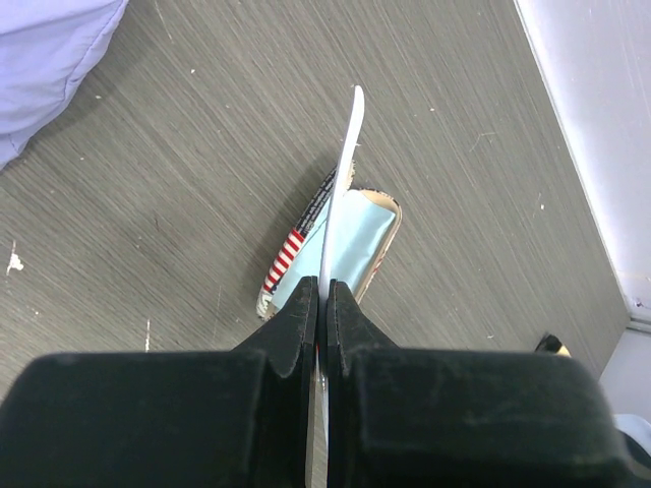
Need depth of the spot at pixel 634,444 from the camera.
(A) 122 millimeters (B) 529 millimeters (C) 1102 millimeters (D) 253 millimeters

B

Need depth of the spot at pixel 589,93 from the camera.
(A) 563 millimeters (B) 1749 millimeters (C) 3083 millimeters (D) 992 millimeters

A

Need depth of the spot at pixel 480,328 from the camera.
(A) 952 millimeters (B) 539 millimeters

B

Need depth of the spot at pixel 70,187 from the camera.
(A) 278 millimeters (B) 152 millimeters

A

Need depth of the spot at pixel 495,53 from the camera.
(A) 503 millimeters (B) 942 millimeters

A

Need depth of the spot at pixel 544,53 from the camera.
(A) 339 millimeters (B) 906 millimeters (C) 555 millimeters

C

